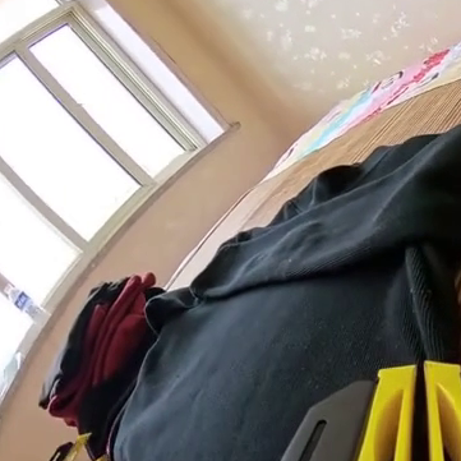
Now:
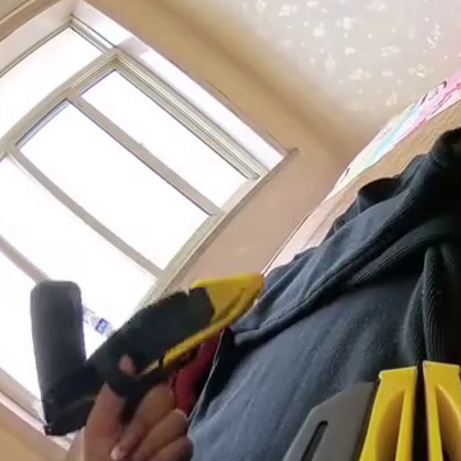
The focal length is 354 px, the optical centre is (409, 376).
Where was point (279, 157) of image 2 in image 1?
[219, 130]
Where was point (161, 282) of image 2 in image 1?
[86, 255]
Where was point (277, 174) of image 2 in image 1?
[216, 147]
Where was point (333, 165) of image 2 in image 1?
[275, 144]
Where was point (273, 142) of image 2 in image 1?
[216, 114]
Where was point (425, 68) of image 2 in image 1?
[383, 55]
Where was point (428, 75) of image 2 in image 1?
[384, 63]
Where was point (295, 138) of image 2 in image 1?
[239, 112]
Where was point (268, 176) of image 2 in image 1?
[206, 149]
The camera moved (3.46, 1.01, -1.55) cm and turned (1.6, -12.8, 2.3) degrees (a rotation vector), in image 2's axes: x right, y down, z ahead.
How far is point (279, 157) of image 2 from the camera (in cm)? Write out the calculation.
In image 1: (219, 130)
Lens distortion: too large to triangulate
Depth by eye ~ 193.6 cm
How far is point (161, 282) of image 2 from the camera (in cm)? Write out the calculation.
In image 1: (86, 255)
Lens distortion: too large to triangulate
Depth by eye ~ 170.2 cm
